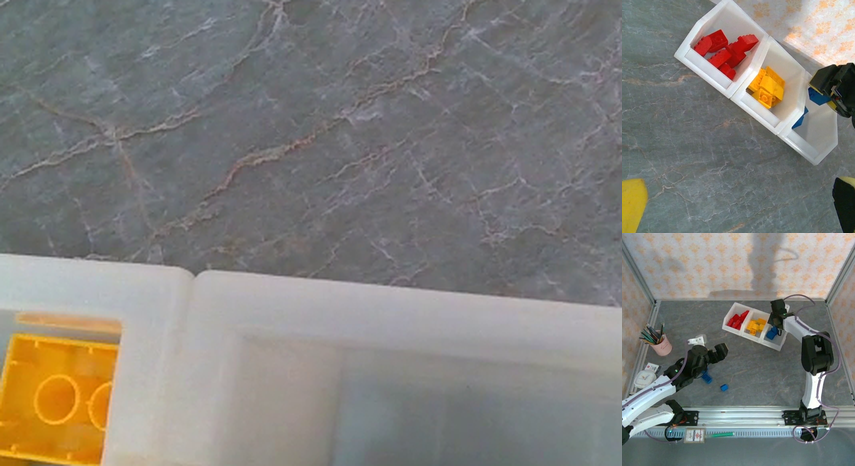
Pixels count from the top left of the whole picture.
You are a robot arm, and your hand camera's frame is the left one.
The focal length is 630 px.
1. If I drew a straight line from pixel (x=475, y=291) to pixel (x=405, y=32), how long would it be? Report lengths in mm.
Approximately 87 millimeters.
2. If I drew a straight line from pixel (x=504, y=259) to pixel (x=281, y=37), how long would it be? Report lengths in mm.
Approximately 104 millimeters.
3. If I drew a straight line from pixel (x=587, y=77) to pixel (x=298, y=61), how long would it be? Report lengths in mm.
Approximately 91 millimeters.
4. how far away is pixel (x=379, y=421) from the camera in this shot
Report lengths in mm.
Approximately 166 millimeters.
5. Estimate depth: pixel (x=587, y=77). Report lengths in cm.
Roughly 18.1 centimeters from the viewpoint.
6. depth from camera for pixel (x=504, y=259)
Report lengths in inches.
Somewhere near 6.8 inches.
